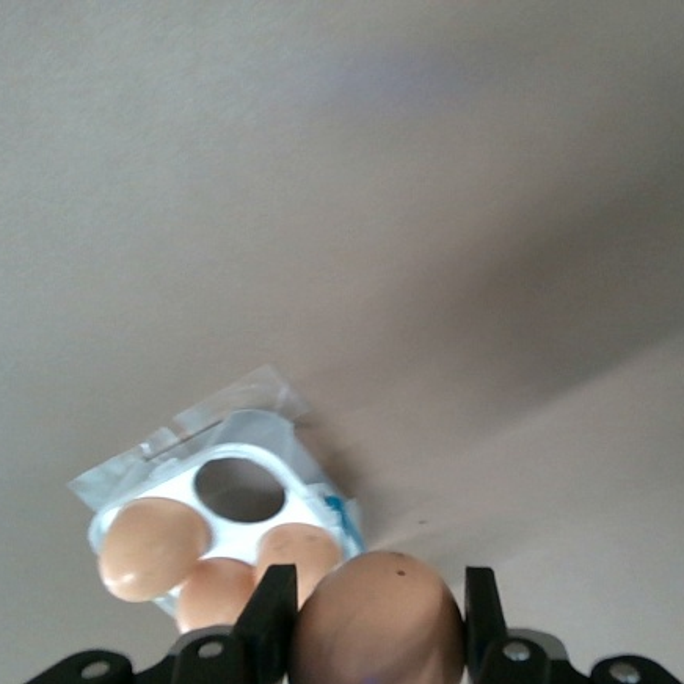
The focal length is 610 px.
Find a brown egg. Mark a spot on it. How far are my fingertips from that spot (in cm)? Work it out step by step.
Where the fingertips would meet: pixel (382, 600), depth ≈ 16.4 cm
Brown egg: pixel (156, 542), depth ≈ 25.9 cm
Forward = object depth - fingertip depth = 25.9 - 16.4 = 9.5 cm
Right of the fingertips ≈ -10.3 cm
Down from the fingertips ≈ 1.0 cm
Total distance = √(forward² + right² + down²) = √(9.5² + (-10.3)² + 1.0²) = 14.0 cm
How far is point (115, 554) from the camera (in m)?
0.255
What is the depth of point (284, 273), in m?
0.253
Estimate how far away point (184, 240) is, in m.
0.245
